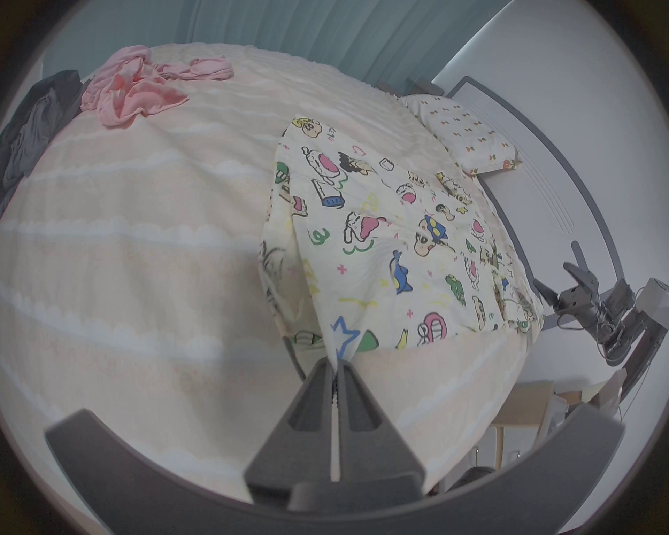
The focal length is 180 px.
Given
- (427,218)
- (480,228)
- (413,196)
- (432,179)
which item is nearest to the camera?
(427,218)

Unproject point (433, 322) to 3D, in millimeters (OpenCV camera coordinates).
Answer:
(98, 54, 160)

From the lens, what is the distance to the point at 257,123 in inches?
7.45

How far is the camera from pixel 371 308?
0.12 metres

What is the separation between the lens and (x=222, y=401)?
0.265ft

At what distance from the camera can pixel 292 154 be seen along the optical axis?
0.17m

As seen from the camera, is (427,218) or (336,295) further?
(427,218)

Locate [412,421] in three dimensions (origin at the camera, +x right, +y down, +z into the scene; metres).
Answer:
(0.070, 0.137, 0.122)

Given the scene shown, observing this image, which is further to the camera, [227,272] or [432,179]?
[432,179]

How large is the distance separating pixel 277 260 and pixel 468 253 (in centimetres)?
30.2

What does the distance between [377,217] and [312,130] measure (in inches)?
6.36

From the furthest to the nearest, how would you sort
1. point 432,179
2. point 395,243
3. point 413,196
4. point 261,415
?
point 432,179 → point 413,196 → point 395,243 → point 261,415

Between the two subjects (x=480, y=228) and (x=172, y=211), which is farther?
(x=480, y=228)

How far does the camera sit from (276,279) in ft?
0.37

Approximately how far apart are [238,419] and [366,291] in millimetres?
118

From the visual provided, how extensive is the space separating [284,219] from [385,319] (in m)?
0.10

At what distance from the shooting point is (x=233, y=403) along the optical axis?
83 millimetres

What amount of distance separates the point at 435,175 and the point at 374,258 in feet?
1.26

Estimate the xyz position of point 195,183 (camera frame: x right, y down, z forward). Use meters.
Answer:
(-0.116, -0.071, 0.120)

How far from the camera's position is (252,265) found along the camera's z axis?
119 millimetres

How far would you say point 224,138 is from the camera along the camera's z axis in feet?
0.50

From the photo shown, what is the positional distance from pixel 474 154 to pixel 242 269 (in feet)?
3.07

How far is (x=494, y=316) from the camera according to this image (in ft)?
0.73
